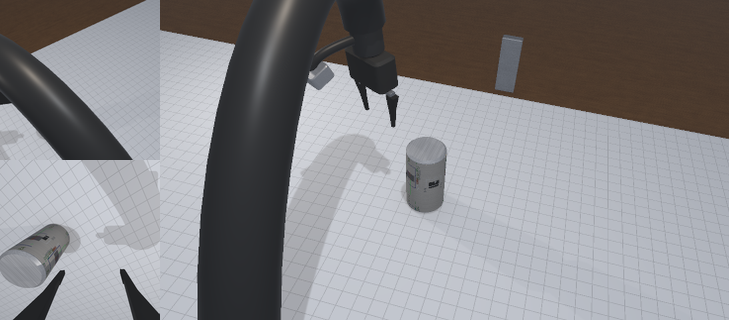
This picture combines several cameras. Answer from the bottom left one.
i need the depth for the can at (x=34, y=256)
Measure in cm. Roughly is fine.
16 cm.
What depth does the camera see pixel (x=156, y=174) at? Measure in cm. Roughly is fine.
The camera is 18 cm from pixel (x=156, y=174).
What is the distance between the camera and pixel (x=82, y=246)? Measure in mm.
273 mm from the camera.
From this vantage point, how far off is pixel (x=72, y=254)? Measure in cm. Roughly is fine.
Approximately 29 cm.
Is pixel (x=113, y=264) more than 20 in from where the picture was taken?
No.
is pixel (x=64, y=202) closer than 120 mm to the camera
No.
